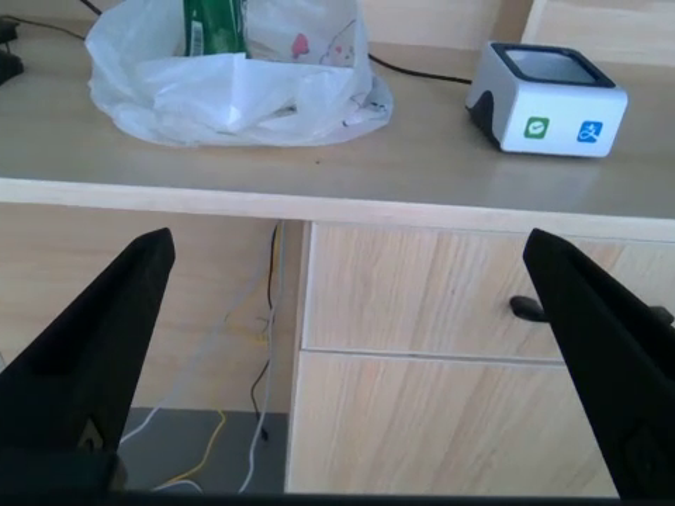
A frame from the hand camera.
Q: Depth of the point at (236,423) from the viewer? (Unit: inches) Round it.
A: 44 in.
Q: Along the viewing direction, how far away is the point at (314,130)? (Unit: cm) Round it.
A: 32 cm.
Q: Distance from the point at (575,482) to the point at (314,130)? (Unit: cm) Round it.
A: 50 cm.
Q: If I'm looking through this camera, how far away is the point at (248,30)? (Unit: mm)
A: 517 mm.
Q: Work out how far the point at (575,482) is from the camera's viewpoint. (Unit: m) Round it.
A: 0.53 m.
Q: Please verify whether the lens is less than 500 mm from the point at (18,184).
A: Yes.
